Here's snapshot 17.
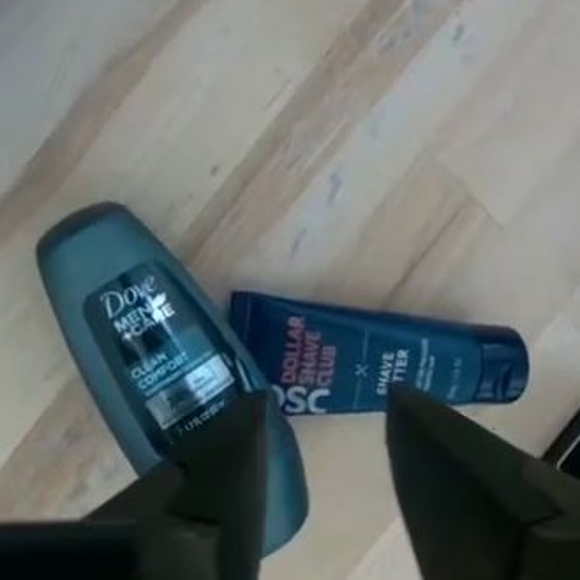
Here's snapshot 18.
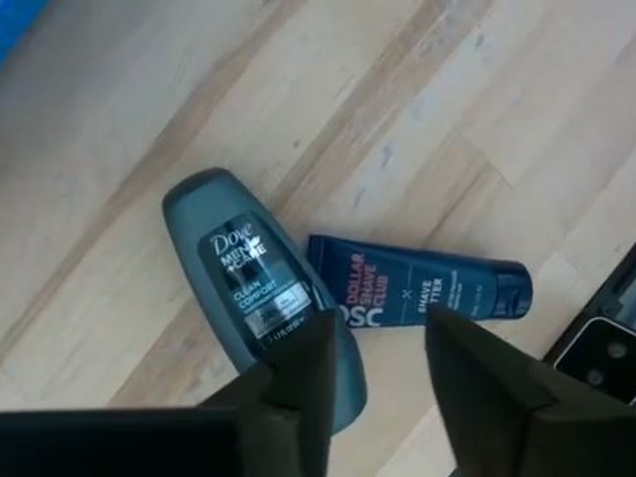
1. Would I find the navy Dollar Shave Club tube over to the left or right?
right
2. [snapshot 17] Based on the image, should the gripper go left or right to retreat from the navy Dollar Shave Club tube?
left
